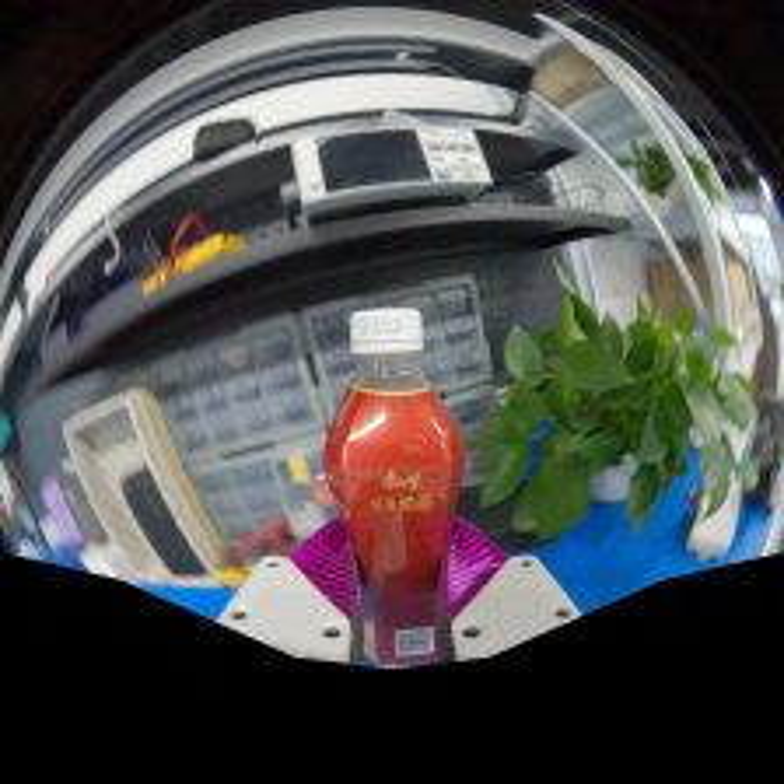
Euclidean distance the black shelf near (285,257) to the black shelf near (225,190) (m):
0.298
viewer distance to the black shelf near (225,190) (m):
0.400
